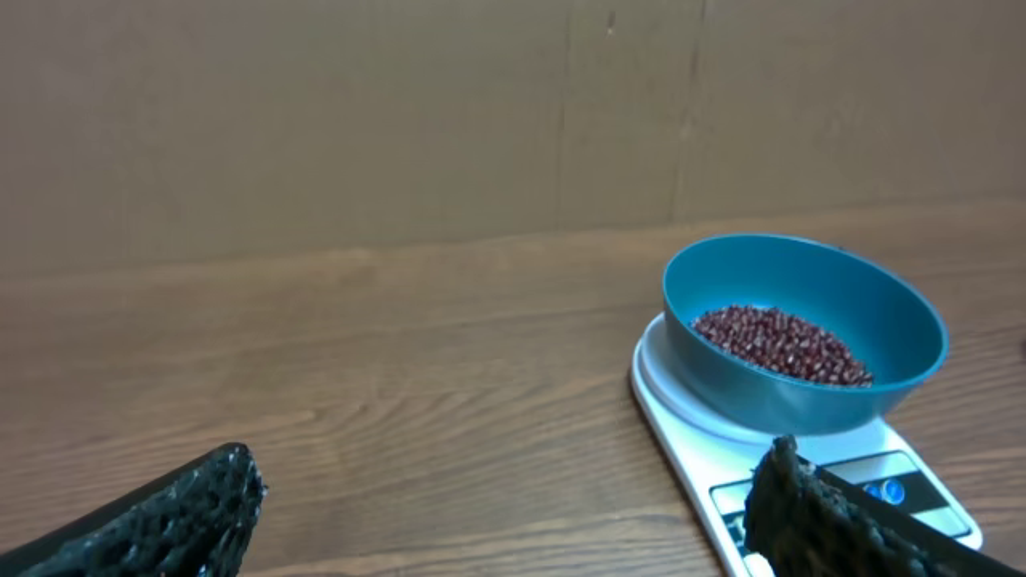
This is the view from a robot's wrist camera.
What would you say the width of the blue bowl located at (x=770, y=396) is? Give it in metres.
0.159 metres
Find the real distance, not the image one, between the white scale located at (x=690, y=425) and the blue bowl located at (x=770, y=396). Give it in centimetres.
7.1 centimetres
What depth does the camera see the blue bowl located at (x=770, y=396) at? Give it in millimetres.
293 millimetres
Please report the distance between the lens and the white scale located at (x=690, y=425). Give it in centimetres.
35.1 centimetres
